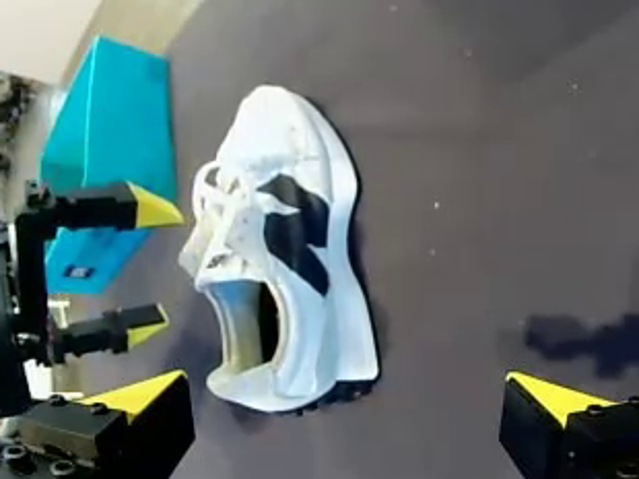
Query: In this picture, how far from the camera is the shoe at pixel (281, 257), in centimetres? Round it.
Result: 31 centimetres.
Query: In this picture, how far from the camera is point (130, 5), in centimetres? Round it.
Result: 360 centimetres.
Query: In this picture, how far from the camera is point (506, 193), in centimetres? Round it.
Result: 27 centimetres.
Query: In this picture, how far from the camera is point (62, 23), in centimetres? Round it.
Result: 441 centimetres.
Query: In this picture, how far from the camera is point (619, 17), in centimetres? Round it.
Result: 22 centimetres.
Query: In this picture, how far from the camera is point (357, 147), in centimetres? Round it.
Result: 37 centimetres.
